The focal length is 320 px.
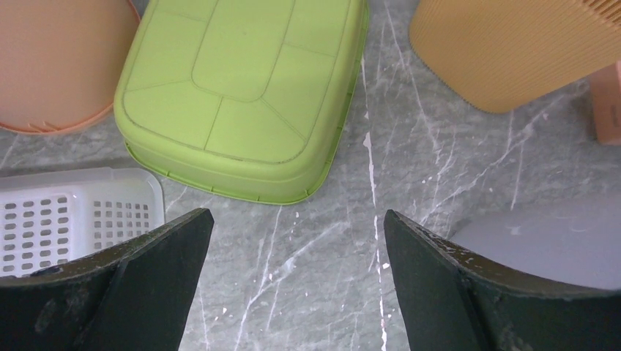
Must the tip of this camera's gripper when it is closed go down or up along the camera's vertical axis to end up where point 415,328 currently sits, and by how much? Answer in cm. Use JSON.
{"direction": "down", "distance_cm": 3.4}

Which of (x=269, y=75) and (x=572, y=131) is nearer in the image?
(x=269, y=75)

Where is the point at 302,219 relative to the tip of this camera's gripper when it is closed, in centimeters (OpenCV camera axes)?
(-0.3, 3.6, 25.7)

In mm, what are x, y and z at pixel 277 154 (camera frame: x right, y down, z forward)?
(-34, -24, 337)

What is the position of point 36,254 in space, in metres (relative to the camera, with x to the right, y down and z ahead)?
(-0.252, 0.071, 0.288)

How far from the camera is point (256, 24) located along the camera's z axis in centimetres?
36.4

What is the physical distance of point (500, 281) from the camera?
67 millimetres

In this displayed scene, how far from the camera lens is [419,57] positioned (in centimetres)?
45.2

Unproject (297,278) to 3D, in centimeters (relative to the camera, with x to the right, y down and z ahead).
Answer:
(-1.5, 12.6, 39.3)

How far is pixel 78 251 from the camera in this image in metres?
0.290

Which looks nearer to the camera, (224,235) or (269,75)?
(269,75)

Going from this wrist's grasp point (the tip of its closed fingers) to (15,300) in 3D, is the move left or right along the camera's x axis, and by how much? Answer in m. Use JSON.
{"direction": "left", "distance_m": 0.042}

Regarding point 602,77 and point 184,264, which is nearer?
point 184,264

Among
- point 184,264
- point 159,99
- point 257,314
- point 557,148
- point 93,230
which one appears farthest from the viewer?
point 557,148

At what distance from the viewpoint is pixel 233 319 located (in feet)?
1.247

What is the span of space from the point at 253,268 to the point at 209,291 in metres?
0.060

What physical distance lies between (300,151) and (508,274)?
0.903 ft

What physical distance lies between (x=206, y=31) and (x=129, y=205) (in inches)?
8.58

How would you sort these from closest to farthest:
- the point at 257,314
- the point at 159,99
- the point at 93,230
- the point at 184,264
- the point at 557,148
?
the point at 184,264, the point at 93,230, the point at 159,99, the point at 257,314, the point at 557,148

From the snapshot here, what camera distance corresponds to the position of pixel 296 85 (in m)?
0.352

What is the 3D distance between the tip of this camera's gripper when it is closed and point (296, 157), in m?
0.193

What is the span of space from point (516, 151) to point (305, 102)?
0.310m

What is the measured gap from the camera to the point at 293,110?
0.347 metres

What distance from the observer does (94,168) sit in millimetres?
403

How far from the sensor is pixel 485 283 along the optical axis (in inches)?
2.56

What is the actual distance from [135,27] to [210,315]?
38.6 cm

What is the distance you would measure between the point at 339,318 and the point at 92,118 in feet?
1.322
